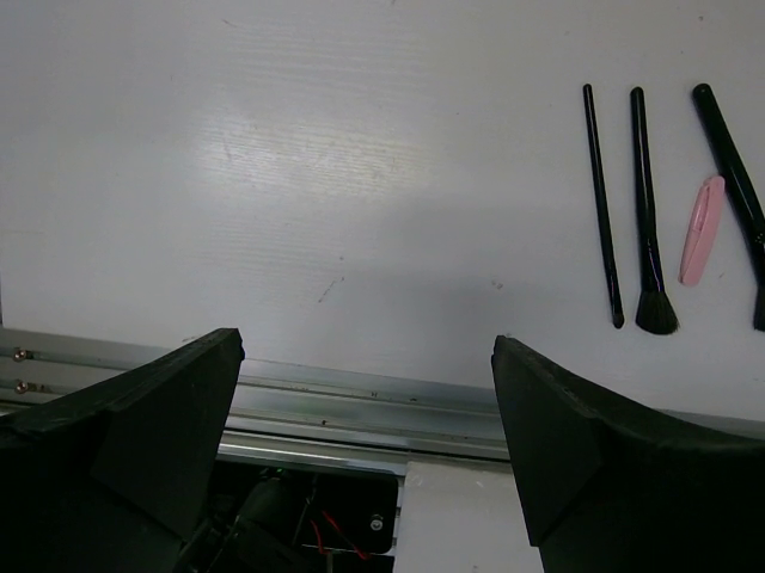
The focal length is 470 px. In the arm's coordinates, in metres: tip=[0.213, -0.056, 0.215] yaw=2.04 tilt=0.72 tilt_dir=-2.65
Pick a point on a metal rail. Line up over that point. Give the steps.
Metal rail: pixel (359, 400)
Spot straight below the gripper: (381, 269)
Offset right in the picture ~ -0.018 m
Offset up in the picture ~ -0.109 m
Picture right, in the arm's axes = (cos(yaw), sin(yaw)) = (cos(2.04), sin(2.04)) = (-0.452, 0.892)
Picture up, in the arm's axes = (-sin(yaw), cos(yaw)) = (-0.892, -0.452)
Move = offset right * picture right + offset up * picture up = -0.018 * (-0.452, 0.892) + (-0.109) * (-0.892, -0.452) = (0.105, 0.033) m
Target = tip + move = (0.213, -0.056) + (0.105, 0.033) = (0.318, -0.023) m
Distance to move = sqrt(0.105**2 + 0.033**2) = 0.110 m
Lined up already (within 0.02 m)? 0.110 >= 0.02, so no
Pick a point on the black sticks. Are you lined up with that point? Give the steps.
Black sticks: pixel (601, 203)
Spot straight below the gripper: (381, 269)
Offset right in the picture ~ 0.157 m
Offset up in the picture ~ 0.051 m
Picture right, in the arm's axes = (cos(yaw), sin(yaw)) = (cos(2.04), sin(2.04)) = (-0.452, 0.892)
Picture up, in the arm's axes = (-sin(yaw), cos(yaw)) = (-0.892, -0.452)
Move = offset right * picture right + offset up * picture up = 0.157 * (-0.452, 0.892) + 0.051 * (-0.892, -0.452) = (-0.116, 0.117) m
Target = tip + move = (0.213, -0.056) + (-0.116, 0.117) = (0.097, 0.061) m
Distance to move = sqrt((-0.116)**2 + 0.117**2) = 0.165 m
Lined up (within 0.02 m)? 0.165 >= 0.02, so no
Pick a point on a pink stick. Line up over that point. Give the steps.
Pink stick: pixel (702, 229)
Spot straight below the gripper: (381, 269)
Offset right in the picture ~ 0.231 m
Offset up in the picture ~ 0.033 m
Picture right, in the arm's axes = (cos(yaw), sin(yaw)) = (cos(2.04), sin(2.04)) = (-0.452, 0.892)
Picture up, in the arm's axes = (-sin(yaw), cos(yaw)) = (-0.892, -0.452)
Move = offset right * picture right + offset up * picture up = 0.231 * (-0.452, 0.892) + 0.033 * (-0.892, -0.452) = (-0.134, 0.191) m
Target = tip + move = (0.213, -0.056) + (-0.134, 0.191) = (0.079, 0.135) m
Distance to move = sqrt((-0.134)**2 + 0.191**2) = 0.233 m
Lined up already (within 0.02 m)? 0.233 >= 0.02, so no
